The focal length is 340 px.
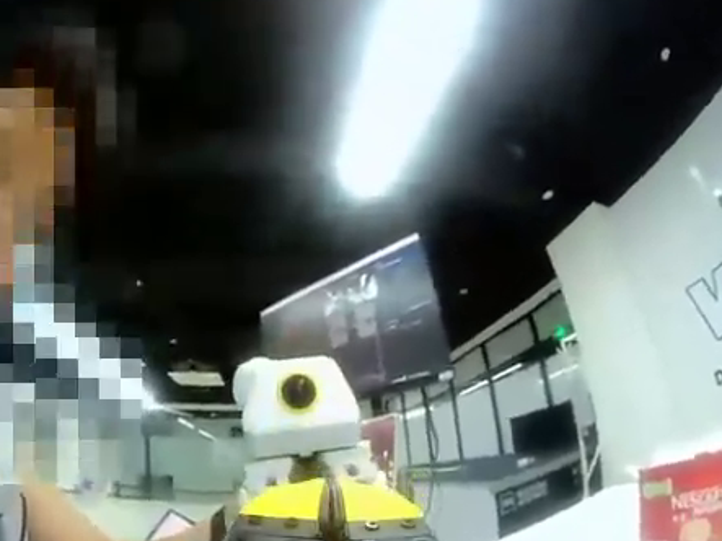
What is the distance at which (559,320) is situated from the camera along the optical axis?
3370 mm

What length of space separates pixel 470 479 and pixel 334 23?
288.9 cm

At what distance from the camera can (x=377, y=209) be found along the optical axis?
7.753ft

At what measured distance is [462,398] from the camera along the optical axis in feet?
15.35

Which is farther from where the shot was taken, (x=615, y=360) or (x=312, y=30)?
(x=615, y=360)

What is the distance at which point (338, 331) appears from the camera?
0.89 meters

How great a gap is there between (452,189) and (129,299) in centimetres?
294.5

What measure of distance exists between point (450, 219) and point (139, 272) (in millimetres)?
2564

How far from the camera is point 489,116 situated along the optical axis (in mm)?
1792

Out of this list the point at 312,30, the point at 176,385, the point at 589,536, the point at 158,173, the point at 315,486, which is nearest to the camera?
the point at 315,486

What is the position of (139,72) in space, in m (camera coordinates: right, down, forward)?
(-1.082, -1.077, 1.289)

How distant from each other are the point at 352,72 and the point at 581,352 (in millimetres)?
2535

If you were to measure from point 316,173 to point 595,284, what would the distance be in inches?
88.46

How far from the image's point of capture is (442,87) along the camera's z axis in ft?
5.36

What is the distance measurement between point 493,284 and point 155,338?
368.9cm

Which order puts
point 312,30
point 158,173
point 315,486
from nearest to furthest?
point 315,486 → point 312,30 → point 158,173

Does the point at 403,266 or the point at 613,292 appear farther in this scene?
the point at 613,292

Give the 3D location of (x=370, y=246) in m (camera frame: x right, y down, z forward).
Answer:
(0.077, -0.183, 2.682)

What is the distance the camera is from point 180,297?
2847 mm

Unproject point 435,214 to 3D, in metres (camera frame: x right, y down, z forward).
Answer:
(0.544, -0.414, 2.451)

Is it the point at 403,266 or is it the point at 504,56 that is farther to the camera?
the point at 504,56

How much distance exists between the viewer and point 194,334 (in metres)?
3.39

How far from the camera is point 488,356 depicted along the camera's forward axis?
440.4 cm
